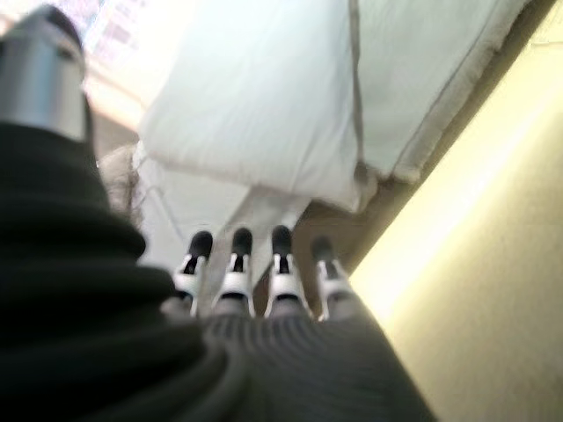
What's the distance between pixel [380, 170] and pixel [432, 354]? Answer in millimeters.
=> 412mm
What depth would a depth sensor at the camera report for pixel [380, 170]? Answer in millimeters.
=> 504mm
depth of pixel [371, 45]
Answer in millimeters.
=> 512mm
